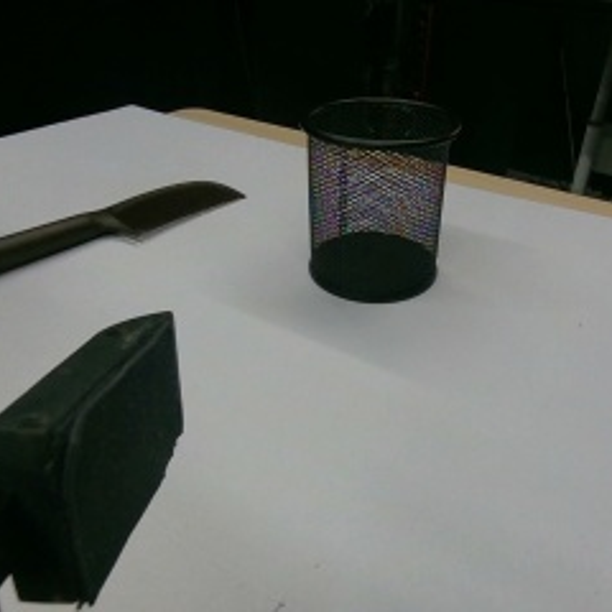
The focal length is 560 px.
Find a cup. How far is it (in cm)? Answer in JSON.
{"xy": [383, 235], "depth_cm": 30.9}
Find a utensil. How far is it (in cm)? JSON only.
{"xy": [154, 210], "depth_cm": 41.6}
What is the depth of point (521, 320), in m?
0.323
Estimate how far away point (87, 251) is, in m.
0.373
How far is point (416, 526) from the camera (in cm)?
20.9
